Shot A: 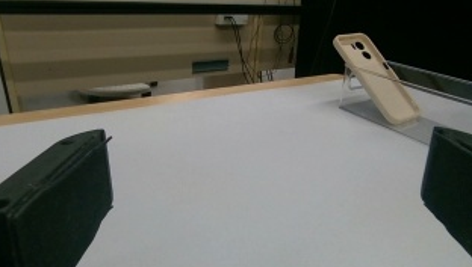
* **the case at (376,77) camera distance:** 0.485 m
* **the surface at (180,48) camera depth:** 1.579 m
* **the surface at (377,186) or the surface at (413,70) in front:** the surface at (377,186)
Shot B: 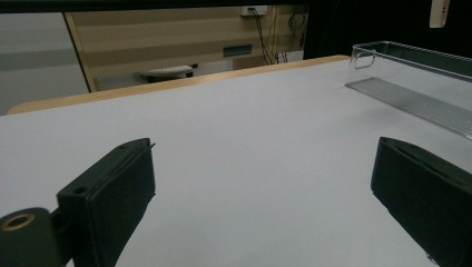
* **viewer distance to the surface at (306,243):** 0.180 m
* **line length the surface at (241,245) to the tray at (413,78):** 0.354 m
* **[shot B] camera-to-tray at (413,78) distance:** 0.354 m
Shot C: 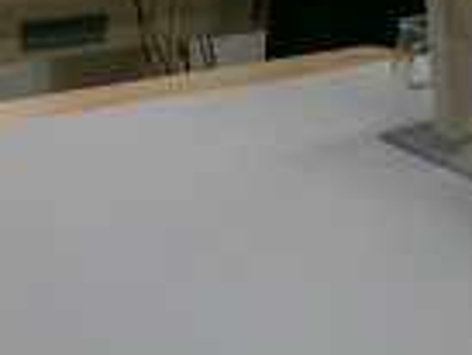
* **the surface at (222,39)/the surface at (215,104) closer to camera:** the surface at (215,104)
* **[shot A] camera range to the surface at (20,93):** 1.311 m
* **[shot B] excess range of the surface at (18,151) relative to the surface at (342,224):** 0.072 m
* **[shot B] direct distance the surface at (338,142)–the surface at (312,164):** 0.060 m
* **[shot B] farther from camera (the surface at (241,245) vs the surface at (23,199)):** the surface at (23,199)
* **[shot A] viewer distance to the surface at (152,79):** 1.580 m
